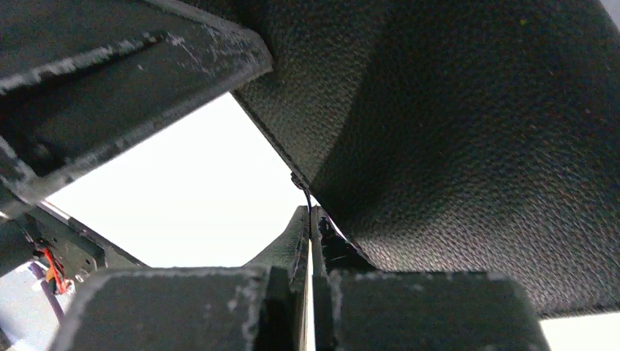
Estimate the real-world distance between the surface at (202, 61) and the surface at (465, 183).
about 10.1 cm
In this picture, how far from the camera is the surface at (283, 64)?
about 12.4 cm
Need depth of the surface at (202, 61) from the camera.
about 10.4 cm
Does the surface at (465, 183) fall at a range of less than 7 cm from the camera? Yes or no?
no
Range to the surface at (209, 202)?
about 19.8 cm
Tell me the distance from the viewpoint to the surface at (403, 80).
about 10.8 cm
